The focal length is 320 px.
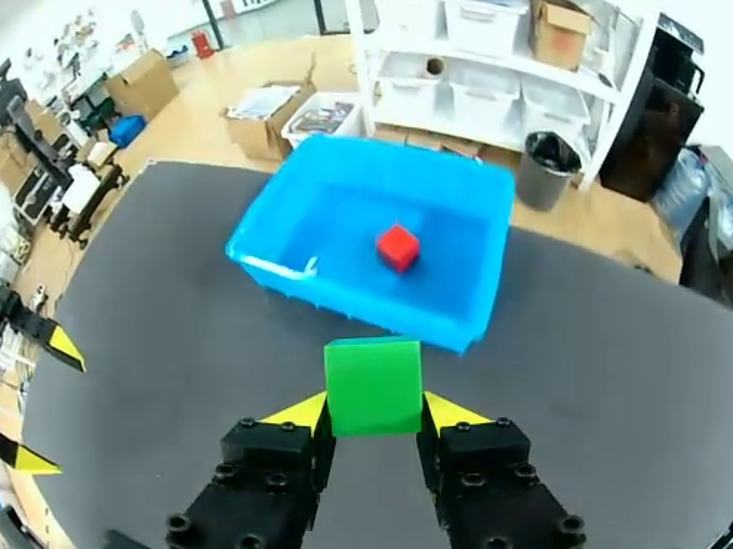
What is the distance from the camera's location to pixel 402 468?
8.56 inches

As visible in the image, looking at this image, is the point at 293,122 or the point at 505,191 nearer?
the point at 505,191

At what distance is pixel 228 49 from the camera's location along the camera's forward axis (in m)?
2.71

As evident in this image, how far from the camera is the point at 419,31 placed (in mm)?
949

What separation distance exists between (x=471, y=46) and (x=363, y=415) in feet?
3.98

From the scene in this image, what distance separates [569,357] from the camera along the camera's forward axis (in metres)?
0.24

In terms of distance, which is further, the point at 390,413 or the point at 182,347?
the point at 182,347

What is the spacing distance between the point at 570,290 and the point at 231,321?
0.35 meters

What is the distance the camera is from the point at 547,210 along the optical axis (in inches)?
45.65

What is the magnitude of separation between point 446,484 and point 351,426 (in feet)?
0.14

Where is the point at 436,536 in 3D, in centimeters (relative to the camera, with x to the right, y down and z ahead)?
(5.2, 21.3, 18.3)

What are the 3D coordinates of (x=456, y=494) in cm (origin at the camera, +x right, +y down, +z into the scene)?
(2.0, 5.2, 5.8)

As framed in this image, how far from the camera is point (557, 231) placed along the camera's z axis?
3.678 ft

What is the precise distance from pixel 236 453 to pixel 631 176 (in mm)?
1769

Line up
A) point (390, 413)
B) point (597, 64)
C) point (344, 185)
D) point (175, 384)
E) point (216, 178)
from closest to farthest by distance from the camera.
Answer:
point (390, 413)
point (175, 384)
point (344, 185)
point (216, 178)
point (597, 64)

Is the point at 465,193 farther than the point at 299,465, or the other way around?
the point at 465,193

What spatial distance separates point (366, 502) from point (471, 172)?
310 millimetres

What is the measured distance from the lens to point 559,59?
78.1cm

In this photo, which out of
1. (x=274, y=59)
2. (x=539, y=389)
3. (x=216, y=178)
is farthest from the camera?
(x=274, y=59)

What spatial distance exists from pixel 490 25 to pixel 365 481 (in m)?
1.22

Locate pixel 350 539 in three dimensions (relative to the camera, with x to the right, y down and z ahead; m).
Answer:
(-0.019, 0.219, 0.190)

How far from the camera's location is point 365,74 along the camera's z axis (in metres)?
1.19

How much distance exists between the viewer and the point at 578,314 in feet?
0.84
